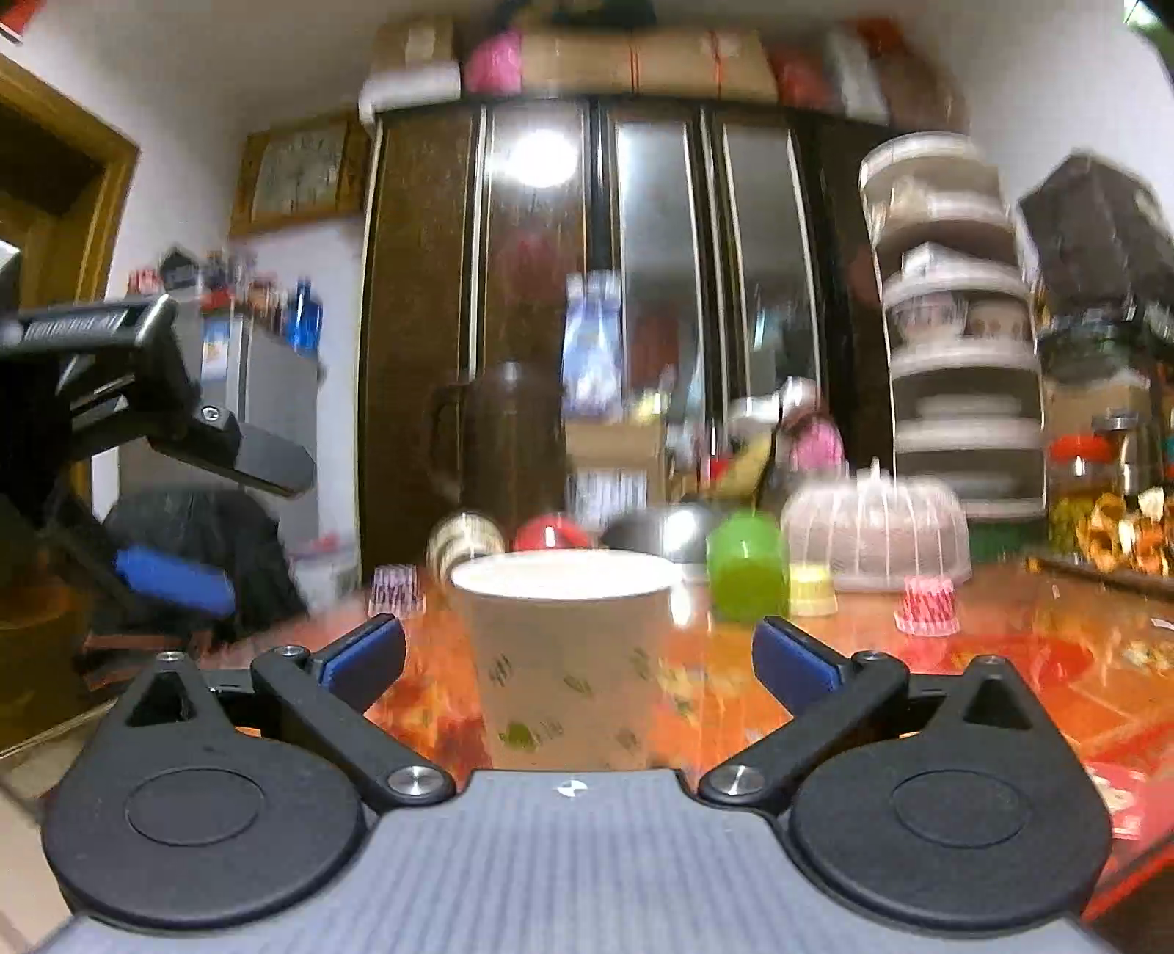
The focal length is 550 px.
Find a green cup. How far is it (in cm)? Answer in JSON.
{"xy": [748, 548], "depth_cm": 38.6}
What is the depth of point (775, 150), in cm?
128.6
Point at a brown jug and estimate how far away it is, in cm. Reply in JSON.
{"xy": [511, 442], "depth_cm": 68.9}
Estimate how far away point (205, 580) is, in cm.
19.4
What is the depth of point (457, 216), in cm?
130.7
